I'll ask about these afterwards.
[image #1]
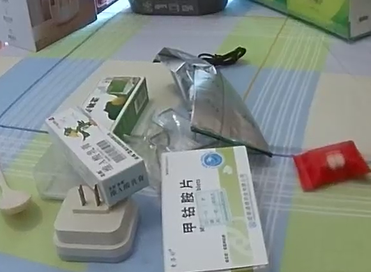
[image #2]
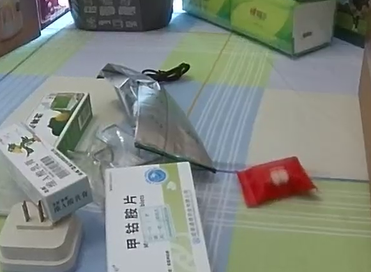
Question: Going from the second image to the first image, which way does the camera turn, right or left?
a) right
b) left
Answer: b) left

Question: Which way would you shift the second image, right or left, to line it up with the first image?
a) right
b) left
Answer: a) right

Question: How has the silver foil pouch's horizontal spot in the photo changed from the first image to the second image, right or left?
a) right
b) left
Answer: b) left

